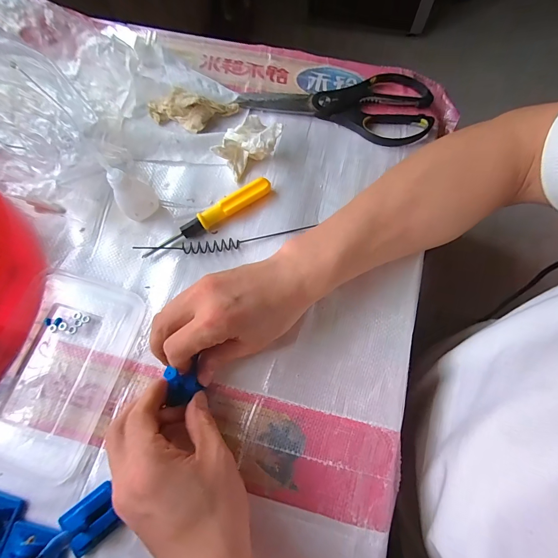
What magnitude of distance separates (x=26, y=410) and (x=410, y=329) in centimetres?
35.2

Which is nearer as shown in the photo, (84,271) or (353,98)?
(84,271)

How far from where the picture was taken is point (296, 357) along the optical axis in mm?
288

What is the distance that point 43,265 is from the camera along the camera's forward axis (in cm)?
32.0

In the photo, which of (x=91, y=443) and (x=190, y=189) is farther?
(x=190, y=189)

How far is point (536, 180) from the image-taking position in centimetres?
26.2

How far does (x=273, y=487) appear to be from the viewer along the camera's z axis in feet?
0.840

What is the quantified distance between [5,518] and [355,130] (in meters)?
0.481

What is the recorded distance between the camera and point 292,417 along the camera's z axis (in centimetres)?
27.0

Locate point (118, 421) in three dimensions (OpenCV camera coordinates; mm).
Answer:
(-120, 107, 236)

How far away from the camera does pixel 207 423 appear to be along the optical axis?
0.241 meters

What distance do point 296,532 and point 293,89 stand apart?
442mm

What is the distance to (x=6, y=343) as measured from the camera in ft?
0.988

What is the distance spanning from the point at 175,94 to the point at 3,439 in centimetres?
36.8

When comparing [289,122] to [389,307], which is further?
[289,122]

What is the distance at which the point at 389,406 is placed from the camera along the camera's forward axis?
27.0cm

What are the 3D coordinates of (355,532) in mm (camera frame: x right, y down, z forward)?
(59, 197, 246)

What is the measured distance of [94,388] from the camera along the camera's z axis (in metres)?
0.285

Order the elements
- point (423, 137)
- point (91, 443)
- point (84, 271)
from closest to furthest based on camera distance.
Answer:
point (91, 443), point (84, 271), point (423, 137)

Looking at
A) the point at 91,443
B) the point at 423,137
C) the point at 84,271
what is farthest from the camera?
the point at 423,137

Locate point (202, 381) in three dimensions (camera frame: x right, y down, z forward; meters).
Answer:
(-0.065, 0.087, 0.268)

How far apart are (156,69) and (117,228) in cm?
21.5
